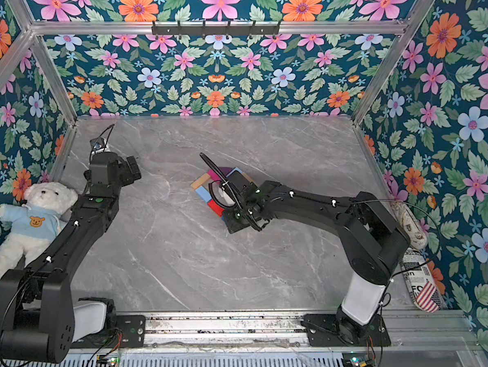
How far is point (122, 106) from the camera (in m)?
1.222
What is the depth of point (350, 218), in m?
0.522
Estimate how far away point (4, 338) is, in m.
0.415
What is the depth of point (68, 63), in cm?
107.0
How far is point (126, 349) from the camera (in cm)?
72.4
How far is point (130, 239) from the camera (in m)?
0.917
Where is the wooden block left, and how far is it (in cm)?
(195, 186), 100.7 cm
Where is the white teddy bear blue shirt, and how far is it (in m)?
(32, 223), 0.849 m
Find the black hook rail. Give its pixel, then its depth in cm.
(163, 27), 93.9 cm
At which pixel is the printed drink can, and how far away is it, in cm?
(423, 283), 79.6 cm
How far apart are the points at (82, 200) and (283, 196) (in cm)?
42.3
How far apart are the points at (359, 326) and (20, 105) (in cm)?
108.2
